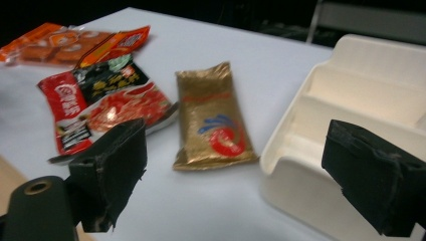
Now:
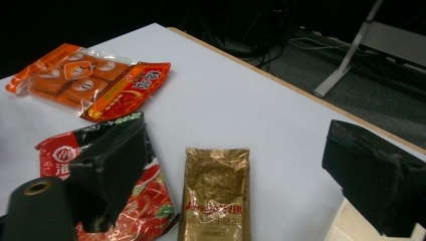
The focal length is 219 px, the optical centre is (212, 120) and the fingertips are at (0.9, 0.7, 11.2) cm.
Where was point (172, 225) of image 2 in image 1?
[173, 110]
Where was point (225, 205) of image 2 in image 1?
[216, 95]
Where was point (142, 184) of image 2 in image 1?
[141, 93]
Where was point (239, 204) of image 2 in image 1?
[227, 92]
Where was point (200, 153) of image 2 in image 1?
[188, 75]
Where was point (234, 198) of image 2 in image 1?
[223, 90]
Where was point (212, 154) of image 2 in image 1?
[198, 73]
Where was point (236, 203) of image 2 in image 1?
[225, 92]
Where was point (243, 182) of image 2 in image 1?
[228, 82]
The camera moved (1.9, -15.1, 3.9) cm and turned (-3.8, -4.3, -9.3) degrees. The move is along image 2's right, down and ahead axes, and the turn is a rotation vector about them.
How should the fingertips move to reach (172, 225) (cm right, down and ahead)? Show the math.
Match in image 1: (173, 110)
Lens distortion: small
Without the rotation = (173, 110) rotated by (3.8, 4.3, 9.3) degrees = (193, 91)
Parallax in y = 91 − 225 = -134 px
Pixels from centre = 91 − 120 = -29 px
Depth = (focal length × move down − pixels from centre × move ahead) ÷ parallax = (219 × (-15.1) − (-29) × 3.9) ÷ (-134) = (-3306.9 − (-113.1)) ÷ (-134) = -3193.8 ÷ (-134) = 23.8 cm
Right of the camera = (x − centre x) × depth ÷ focal length = (172 − 212) × 23.8 ÷ 219 = -4.3 cm
Down from the camera = (y − centre y) × depth ÷ focal length = (225 − 120) × 23.8 ÷ 219 = 11.4 cm
Offset = (right, down, depth) − fingertips = (-4.3, 11.4, 23.8) − (0.9, 0.7, 11.2) = (-5.2, 10.7, 12.6) cm
If I closed now, would that point be between the fingertips? no
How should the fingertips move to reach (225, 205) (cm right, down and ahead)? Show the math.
Match in image 1: (216, 95)
Lens distortion: small
Without the rotation = (216, 95) rotated by (3.8, 4.3, 9.3) degrees = (238, 82)
Parallax in y = 82 − 205 = -123 px
Pixels from centre = 82 − 120 = -38 px
Depth = (focal length × move down − pixels from centre × move ahead) ÷ parallax = (219 × (-15.1) − (-38) × 3.9) ÷ (-123) = (-3306.9 − (-148.2)) ÷ (-123) = -3158.7 ÷ (-123) = 25.7 cm
Right of the camera = (x − centre x) × depth ÷ focal length = (225 − 212) × 25.7 ÷ 219 = 1.5 cm
Down from the camera = (y − centre y) × depth ÷ focal length = (205 − 120) × 25.7 ÷ 219 = 10.0 cm
Offset = (right, down, depth) − fingertips = (1.5, 10.0, 25.7) − (0.9, 0.7, 11.2) = (0.6, 9.3, 14.5) cm
If I closed now, would that point be between the fingertips? no
